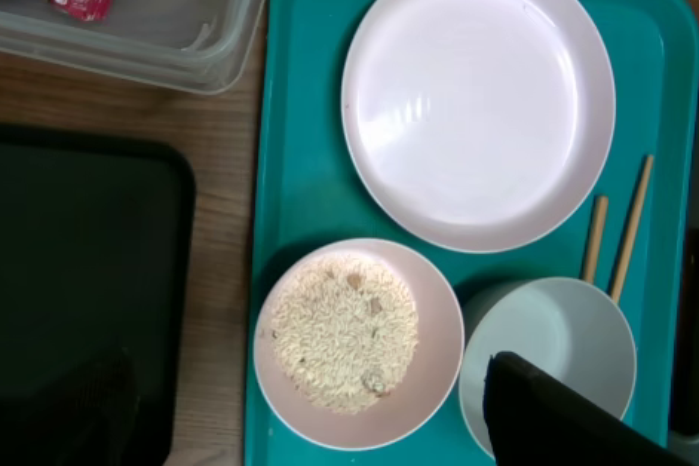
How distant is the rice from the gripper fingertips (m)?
0.205 m
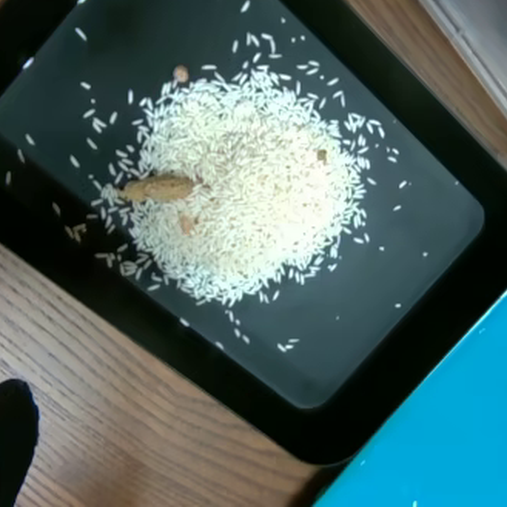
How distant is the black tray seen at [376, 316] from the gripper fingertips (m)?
0.214 m
